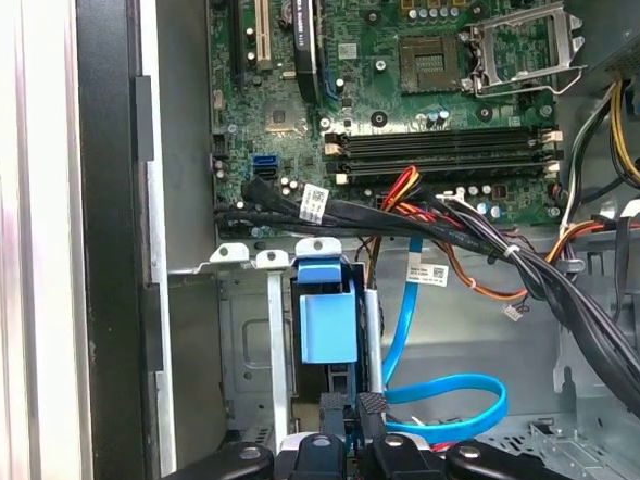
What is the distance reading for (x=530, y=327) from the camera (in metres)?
0.314

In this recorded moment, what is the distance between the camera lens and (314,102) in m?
0.291

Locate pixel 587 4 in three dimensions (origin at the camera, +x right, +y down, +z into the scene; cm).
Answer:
(17.1, -15.0, 27.4)

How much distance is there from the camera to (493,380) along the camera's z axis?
19.0 cm

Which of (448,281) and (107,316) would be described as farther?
(448,281)

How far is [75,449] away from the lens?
12.77 inches

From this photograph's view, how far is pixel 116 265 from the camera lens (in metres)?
0.150

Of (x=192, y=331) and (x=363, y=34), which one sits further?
(x=363, y=34)

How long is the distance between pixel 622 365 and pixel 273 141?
244mm

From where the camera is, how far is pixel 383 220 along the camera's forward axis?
9.21 inches

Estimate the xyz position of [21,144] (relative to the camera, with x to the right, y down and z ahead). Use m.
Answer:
(-0.234, -0.074, 0.337)

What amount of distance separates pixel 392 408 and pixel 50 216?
29.9 centimetres

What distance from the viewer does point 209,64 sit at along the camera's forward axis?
1.040 ft

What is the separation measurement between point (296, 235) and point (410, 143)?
11.0cm

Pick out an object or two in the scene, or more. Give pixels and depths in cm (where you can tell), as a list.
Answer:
- loose flat blue data cable (481, 424)
- blue-framed flat disk (327, 327): 16.4 cm

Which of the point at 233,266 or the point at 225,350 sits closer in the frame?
the point at 233,266

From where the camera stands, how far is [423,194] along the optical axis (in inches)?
10.35

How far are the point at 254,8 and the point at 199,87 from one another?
74 millimetres
